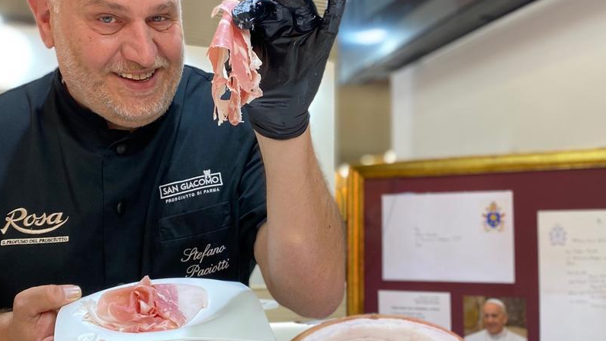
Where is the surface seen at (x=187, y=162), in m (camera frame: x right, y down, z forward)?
(-0.19, -0.01, 1.15)

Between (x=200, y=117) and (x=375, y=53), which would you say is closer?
(x=200, y=117)

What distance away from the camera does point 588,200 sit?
4.08ft

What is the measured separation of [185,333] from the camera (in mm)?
815

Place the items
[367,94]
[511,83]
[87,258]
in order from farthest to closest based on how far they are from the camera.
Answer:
[367,94] > [511,83] > [87,258]

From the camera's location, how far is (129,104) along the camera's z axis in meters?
1.04

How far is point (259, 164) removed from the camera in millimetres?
1176

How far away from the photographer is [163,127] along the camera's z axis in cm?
117

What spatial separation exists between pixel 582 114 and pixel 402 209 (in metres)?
0.46

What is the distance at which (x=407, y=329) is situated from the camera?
2.95 ft

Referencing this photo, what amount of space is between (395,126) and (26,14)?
4027mm

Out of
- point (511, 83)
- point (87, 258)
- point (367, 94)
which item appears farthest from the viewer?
point (367, 94)

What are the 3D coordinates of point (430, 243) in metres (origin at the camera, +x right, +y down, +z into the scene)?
(0.26, 0.15, 1.38)

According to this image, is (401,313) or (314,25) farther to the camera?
(401,313)

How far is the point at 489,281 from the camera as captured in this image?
4.32 ft

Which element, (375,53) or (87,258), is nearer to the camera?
(87,258)

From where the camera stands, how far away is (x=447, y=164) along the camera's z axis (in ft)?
4.54

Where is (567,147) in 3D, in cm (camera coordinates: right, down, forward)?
(60, -5, 156)

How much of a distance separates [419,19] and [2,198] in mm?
1251

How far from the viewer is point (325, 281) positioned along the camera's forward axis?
104 cm

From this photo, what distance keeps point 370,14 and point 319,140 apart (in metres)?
1.07

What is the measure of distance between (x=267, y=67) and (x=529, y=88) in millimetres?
980

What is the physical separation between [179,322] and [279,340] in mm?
371
